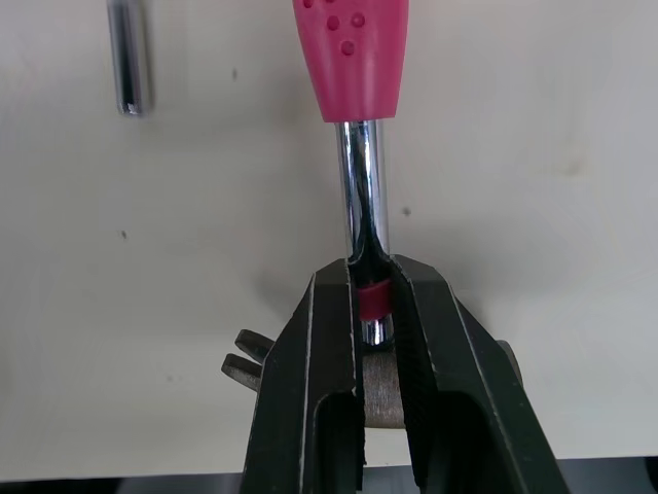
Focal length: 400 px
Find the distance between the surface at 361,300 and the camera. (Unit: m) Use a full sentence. The surface at 361,300 has a depth from the camera of 0.091 metres.
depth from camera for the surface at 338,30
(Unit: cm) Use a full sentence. The distance between the lens and the surface at 338,30 is 7.5 centimetres.
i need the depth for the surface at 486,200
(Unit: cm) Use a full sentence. The surface at 486,200 lies at roughly 11.7 centimetres from the camera.
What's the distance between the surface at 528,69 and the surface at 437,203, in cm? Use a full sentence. Measured in 3D, the distance from the surface at 528,69 to the surface at 437,203 is 4.3 centimetres.
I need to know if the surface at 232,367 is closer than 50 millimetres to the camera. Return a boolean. false
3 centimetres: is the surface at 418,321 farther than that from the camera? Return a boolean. true
